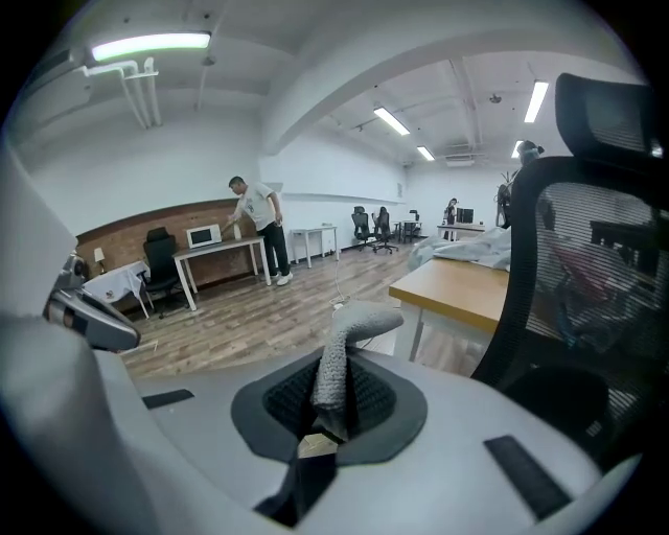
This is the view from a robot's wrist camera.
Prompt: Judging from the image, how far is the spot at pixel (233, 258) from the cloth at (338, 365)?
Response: About 2.98 m.

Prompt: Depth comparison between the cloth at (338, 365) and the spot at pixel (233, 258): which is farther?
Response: The spot at pixel (233, 258).

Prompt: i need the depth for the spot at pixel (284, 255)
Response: About 2.24 m.

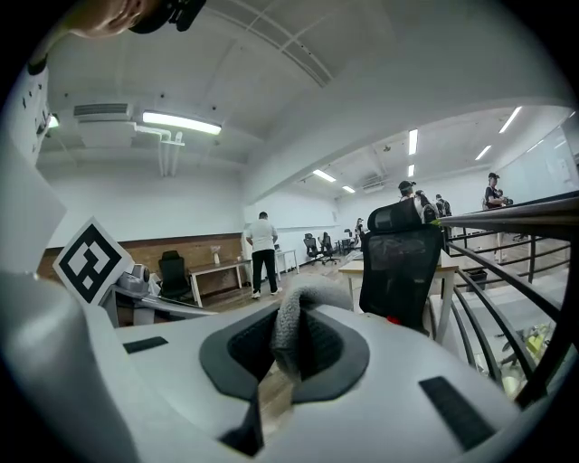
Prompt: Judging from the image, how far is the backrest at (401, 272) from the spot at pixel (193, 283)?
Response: About 2.85 m.

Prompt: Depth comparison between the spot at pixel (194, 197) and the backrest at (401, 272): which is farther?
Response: The spot at pixel (194, 197).

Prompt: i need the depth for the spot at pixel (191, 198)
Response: About 2.56 m.

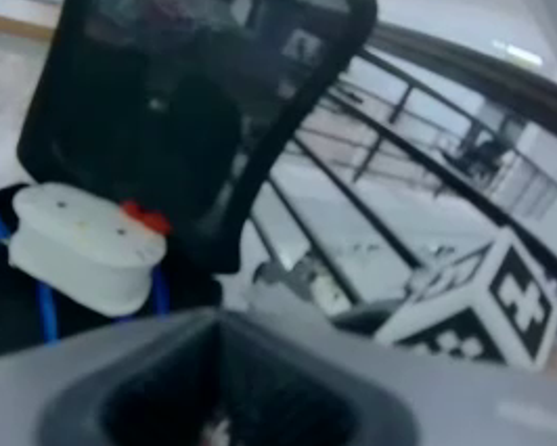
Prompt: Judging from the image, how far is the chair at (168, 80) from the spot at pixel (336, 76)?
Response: About 0.26 m.

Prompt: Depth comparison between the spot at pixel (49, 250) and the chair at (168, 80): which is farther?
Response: The chair at (168, 80).

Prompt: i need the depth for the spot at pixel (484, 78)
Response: About 0.50 m.

